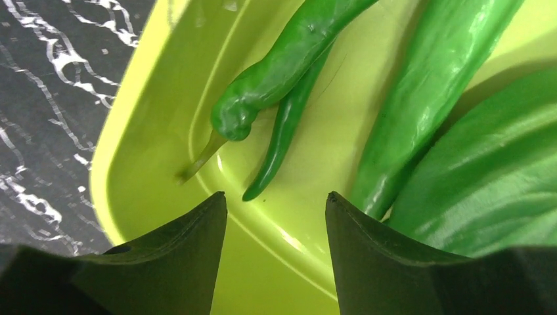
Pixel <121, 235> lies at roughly 144 millimetres from the camera.
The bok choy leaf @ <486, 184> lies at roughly 118 millimetres from the camera.
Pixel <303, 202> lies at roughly 208 millimetres from the camera.
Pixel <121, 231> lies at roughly 144 millimetres from the camera.
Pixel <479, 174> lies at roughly 121 millimetres from the camera.
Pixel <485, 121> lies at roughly 129 millimetres from the camera.
